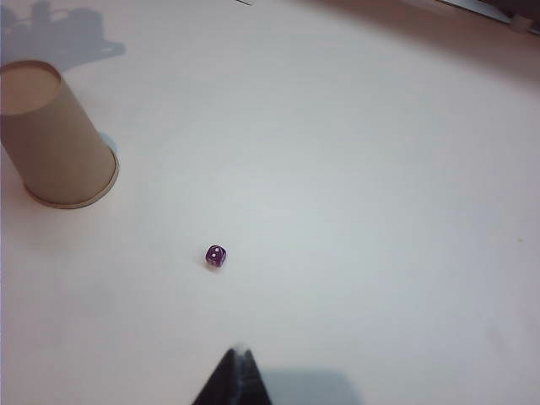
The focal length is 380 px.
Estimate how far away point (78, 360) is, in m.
0.25
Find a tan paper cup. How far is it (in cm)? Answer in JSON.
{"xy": [62, 159], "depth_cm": 28.0}
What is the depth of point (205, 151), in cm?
35.4
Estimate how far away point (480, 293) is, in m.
0.30
